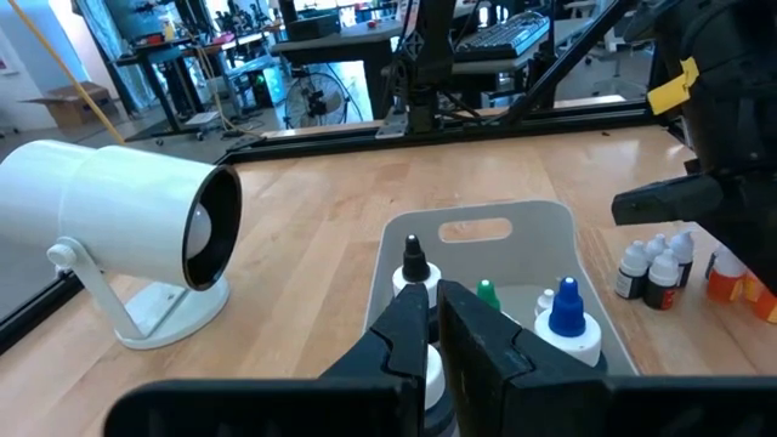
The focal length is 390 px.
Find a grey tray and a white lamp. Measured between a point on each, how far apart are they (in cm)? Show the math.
Grey tray: pixel (525, 260), depth ≈ 32.8 cm
White lamp: pixel (130, 211), depth ≈ 28.2 cm
Difference in the image plane ≈ 30.3 cm
Depth difference = 32.8 - 28.2 = 4.6 cm
Distance = √(difference in the image plane² + depth difference²) = √(30.3² + 4.6²) = 30.6 cm
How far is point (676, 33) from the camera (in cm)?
24.7
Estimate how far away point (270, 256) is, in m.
0.445
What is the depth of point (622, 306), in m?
0.304
